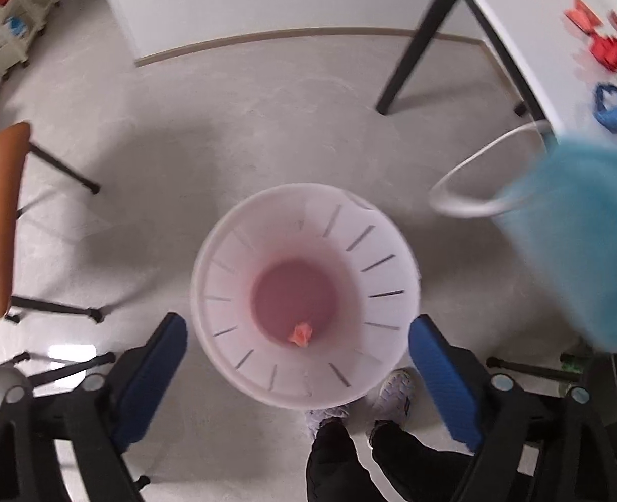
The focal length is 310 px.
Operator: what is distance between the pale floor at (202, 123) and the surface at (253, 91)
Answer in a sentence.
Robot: The pale floor at (202, 123) and the surface at (253, 91) sit about 21.5 cm from each other.
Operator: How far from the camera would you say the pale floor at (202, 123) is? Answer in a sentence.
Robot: The distance between the camera and the pale floor at (202, 123) comes out to 93.5 cm.
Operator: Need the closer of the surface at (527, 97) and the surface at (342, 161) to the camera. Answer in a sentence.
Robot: The nearer to the camera, of the surface at (527, 97) and the surface at (342, 161), is the surface at (527, 97).
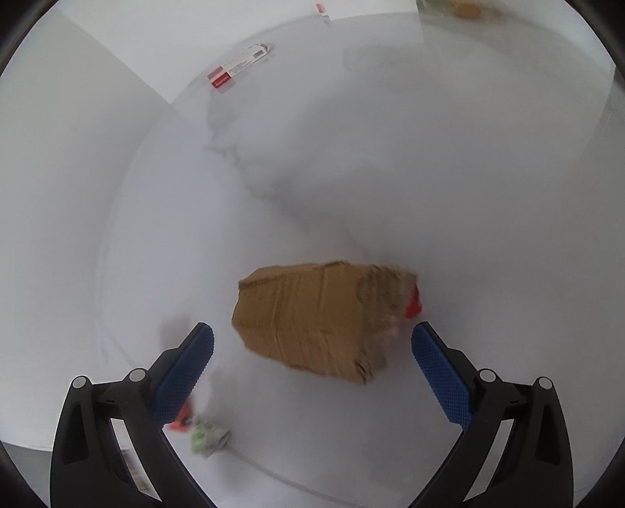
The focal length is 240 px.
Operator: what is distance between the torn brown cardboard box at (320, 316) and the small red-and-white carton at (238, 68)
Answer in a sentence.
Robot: The torn brown cardboard box at (320, 316) and the small red-and-white carton at (238, 68) sit about 49.7 cm from each other.
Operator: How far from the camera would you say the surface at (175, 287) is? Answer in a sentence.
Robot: The distance between the camera and the surface at (175, 287) comes out to 23.4 cm.
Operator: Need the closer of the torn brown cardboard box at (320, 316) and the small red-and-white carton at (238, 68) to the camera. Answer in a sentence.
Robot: The nearer to the camera, of the torn brown cardboard box at (320, 316) and the small red-and-white carton at (238, 68), is the torn brown cardboard box.
